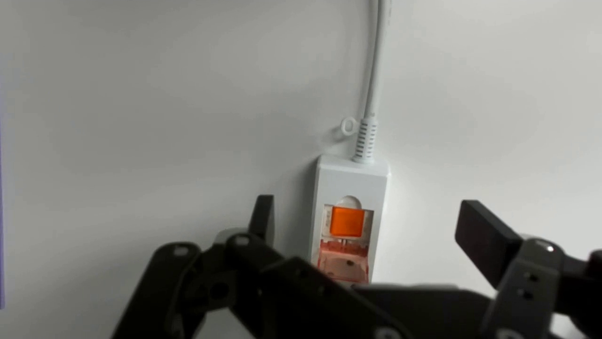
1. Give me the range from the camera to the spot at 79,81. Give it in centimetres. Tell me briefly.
Depth: 26.9 cm.
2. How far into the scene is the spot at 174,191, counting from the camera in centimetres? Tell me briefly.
Somewhere near 28.4 cm.
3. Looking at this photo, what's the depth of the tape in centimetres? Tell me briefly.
I'd need a view that shows the tape, and this one doesn't.
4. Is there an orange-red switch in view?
yes
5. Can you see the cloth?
no
